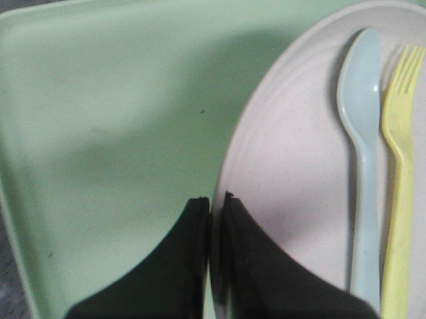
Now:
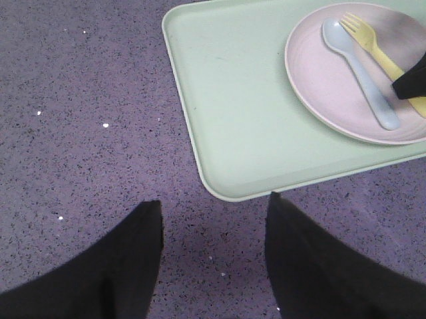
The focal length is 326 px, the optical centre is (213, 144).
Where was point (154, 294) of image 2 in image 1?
out of view
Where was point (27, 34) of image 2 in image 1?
out of view
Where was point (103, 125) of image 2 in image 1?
out of view
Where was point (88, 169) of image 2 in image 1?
out of view
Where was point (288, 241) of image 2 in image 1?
on the gripper
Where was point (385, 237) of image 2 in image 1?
out of view
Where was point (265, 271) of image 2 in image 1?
out of view
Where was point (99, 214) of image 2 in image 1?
out of view
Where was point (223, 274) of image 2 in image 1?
out of view
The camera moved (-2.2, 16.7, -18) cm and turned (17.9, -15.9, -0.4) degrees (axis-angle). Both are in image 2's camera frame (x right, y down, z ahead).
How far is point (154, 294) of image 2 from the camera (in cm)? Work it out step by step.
In image 1: out of view, so can't triangulate
Depth by eye ≈ 28.3 cm
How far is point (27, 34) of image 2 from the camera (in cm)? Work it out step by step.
In image 1: out of view, so can't triangulate
Depth by eye ≈ 40.8 cm
